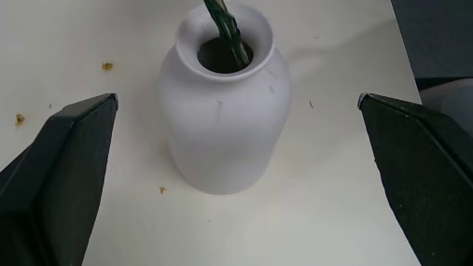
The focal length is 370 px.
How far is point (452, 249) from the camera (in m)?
0.066
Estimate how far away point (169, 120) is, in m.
0.184
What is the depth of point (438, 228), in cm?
7.0
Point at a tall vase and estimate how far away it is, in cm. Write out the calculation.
Position in the image: (225, 119)
Opposite edges: (159, 99), (290, 99)
Apparent size = 290 − 159 = 131 px
Actual size ≈ 6.6 cm
Depth = focal length × actual size / apparent size = 370 × 6.6 / 131 = 18.6 cm
